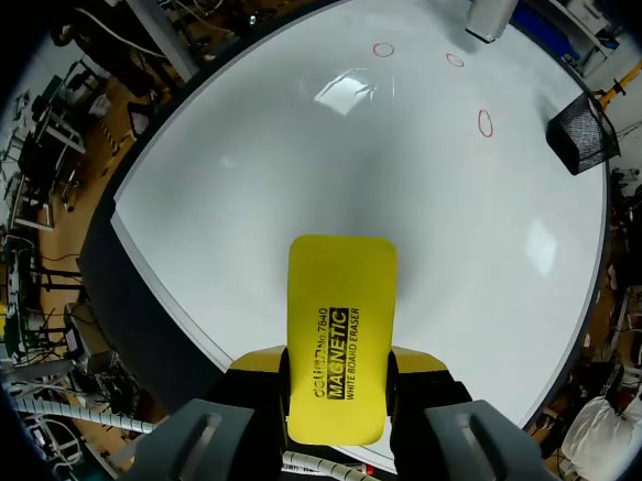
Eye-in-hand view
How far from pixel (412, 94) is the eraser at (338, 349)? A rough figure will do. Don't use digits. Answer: Twenty-five centimetres
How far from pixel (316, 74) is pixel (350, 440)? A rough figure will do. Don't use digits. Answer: Thirty-one centimetres
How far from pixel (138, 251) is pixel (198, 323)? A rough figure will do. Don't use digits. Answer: Eleven centimetres
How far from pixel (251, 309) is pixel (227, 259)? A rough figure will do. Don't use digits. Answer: Five centimetres
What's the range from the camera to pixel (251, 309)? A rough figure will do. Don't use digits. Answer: Eighteen centimetres
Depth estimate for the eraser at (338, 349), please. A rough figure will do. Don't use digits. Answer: Nine centimetres
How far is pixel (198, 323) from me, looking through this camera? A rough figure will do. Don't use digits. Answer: Eighteen centimetres
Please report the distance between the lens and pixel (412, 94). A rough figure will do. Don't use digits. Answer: Twenty centimetres
